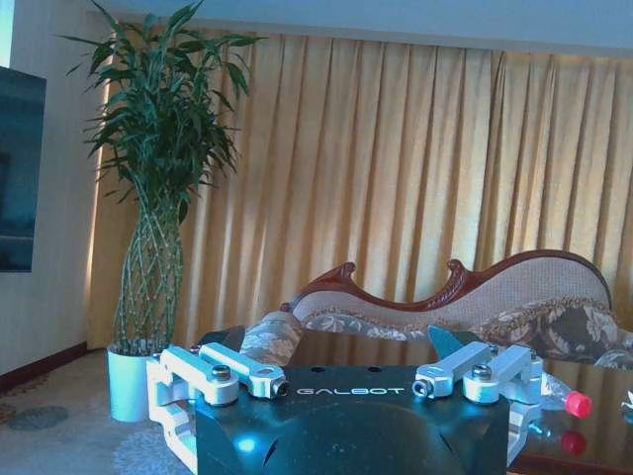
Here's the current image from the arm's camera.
1. What's the camera's distance to pixel x=20, y=50? [feet] Leave out the unit.
6.6
2. Okay, pixel x=15, y=388 versus pixel x=504, y=162: which one's closer to the camera?
pixel x=15, y=388
3. How far is pixel x=559, y=195 from me, looking through this camera? [feet] Leave out the unit.
8.4
4. How far is pixel x=303, y=120 to pixel x=559, y=195? [feet] Leave out the unit.
5.8
